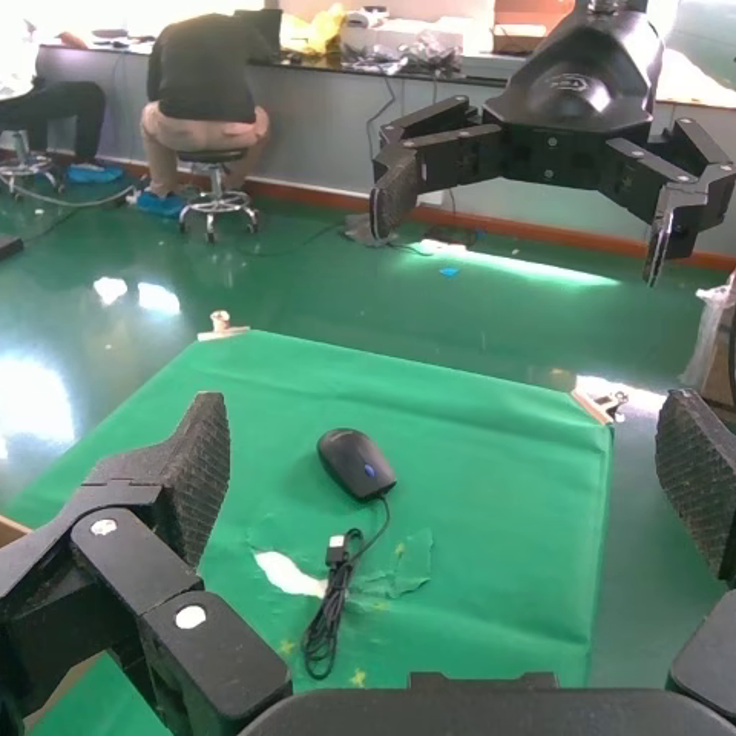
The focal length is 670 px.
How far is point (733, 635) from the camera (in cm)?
8.1
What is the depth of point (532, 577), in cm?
64.3
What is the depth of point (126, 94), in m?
2.548
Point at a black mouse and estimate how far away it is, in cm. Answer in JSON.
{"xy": [356, 463], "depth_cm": 73.9}
